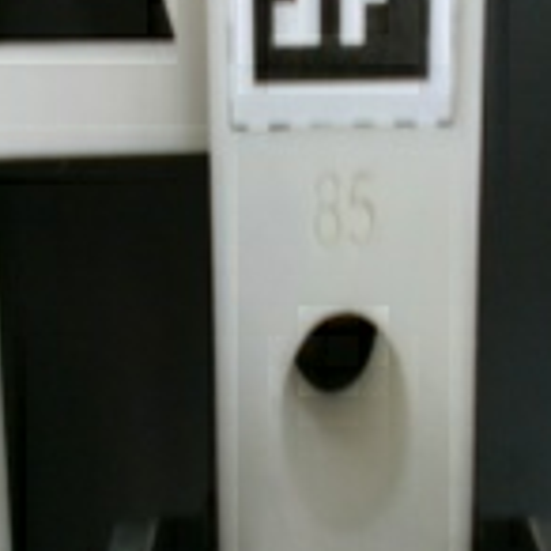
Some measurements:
Q: Tell me the distance from the viewpoint to point <194, 450>. Report lengths in cm. Round it.
A: About 11 cm.
Q: Tell me the distance from the viewpoint to point <326, 209>. Report lengths in cm. Round it.
A: About 6 cm.
Q: Tell me the distance from the viewpoint to point <179, 413>. Report lengths in cm. Round it.
A: About 11 cm.
Q: Tell me the distance from the viewpoint to point <228, 141>. Report lengths in cm. Round it.
A: About 6 cm.
Q: Tell me the distance from the viewpoint to point <28, 330>. Report lengths in cm. Round it.
A: About 11 cm.
